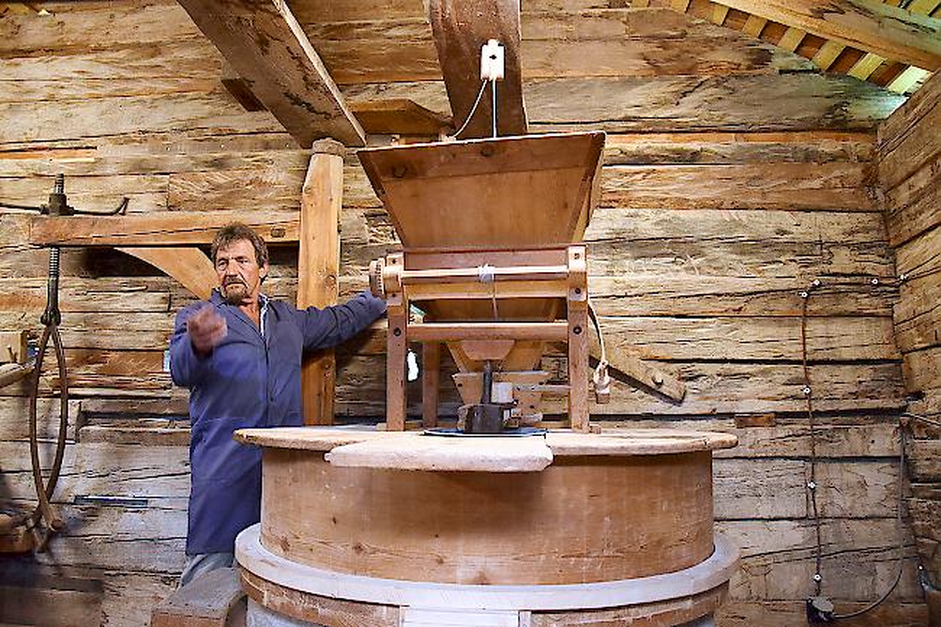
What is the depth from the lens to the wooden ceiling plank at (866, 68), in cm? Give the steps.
Opposite edges: (847, 74), (885, 60)
Real span parallel to the image plane ≈ 19.0 cm
Span in the image = √((885 - 847)² + (74 - 60)²) = 40 px
Focal length ≈ 740 px
Distance = focal length · real span / span in the image = 740 · 19.0 / 40 = 351.5 cm
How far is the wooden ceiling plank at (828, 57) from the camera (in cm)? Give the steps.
Opposite edges: (838, 42), (818, 67)
Real span parallel to the image plane ≈ 15.2 cm
Span in the image = √((838 - 818)² + (67 - 42)²) = 32 px
Distance = focal length · real span / span in the image = 740 · 15.2 / 32 = 351.5 cm
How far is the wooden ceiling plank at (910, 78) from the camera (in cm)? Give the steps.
Opposite edges: (886, 89), (929, 72)
Real span parallel to the image plane ≈ 21.4 cm
Span in the image = √((929 - 886)² + (89 - 72)²) = 46 px
Distance = focal length · real span / span in the image = 740 · 21.4 / 46 = 344.3 cm
